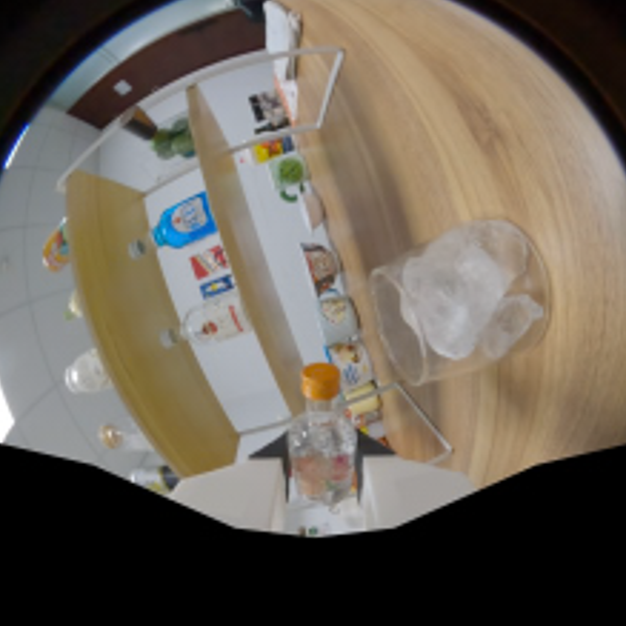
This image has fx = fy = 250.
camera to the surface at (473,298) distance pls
It's about 8.8 cm away.

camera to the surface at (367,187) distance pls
It's about 26.9 cm away.

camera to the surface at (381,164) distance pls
It's about 21.0 cm away.

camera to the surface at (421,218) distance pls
It's about 18.7 cm away.

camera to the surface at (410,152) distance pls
It's about 15.6 cm away.

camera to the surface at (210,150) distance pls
It's about 16.6 cm away.

